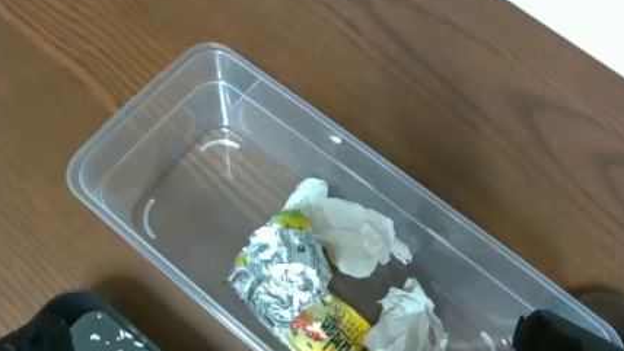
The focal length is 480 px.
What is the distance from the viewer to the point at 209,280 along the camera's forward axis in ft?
1.14

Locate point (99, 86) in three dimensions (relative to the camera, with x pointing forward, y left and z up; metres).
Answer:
(0.394, 0.181, 0.076)

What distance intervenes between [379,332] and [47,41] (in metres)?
0.37

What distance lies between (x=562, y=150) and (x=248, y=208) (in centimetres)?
28.5

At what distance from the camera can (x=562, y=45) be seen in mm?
479

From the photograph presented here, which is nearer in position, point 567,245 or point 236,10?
point 567,245

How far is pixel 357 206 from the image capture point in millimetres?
342

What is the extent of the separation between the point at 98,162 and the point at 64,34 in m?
0.20

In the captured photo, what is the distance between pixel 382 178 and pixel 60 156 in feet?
0.83

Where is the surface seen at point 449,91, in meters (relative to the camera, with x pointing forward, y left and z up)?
(0.440, -0.126, 0.078)

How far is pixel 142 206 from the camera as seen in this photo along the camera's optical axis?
1.181ft

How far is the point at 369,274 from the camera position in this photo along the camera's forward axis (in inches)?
13.72

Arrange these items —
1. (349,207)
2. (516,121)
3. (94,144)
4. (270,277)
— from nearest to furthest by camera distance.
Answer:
(94,144)
(270,277)
(349,207)
(516,121)

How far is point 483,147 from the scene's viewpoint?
423 millimetres

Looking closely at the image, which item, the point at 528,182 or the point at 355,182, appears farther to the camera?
the point at 528,182

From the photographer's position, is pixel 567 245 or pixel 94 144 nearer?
pixel 94 144

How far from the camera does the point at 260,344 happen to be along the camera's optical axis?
1.055 feet

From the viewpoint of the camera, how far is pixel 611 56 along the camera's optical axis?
468mm

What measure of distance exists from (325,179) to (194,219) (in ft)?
0.35

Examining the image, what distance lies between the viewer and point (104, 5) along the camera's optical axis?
0.42 meters

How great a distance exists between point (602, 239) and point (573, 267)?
0.132 ft

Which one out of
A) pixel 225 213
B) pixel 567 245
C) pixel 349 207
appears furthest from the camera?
pixel 567 245

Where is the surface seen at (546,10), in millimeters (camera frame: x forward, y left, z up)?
(477, -232, 164)
